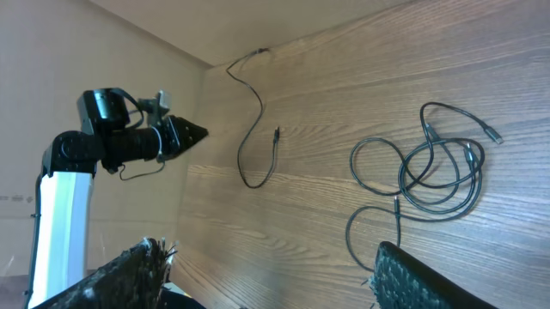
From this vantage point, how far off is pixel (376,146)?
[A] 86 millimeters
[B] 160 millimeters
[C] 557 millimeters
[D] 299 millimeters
C
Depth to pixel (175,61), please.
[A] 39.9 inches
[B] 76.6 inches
A
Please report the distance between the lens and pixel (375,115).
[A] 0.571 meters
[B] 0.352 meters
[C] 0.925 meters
A
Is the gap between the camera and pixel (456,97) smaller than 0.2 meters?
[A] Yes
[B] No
B
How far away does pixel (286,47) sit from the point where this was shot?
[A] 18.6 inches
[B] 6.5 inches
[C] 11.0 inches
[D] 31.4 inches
D
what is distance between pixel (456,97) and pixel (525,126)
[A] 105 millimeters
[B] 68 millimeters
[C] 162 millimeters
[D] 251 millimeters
A
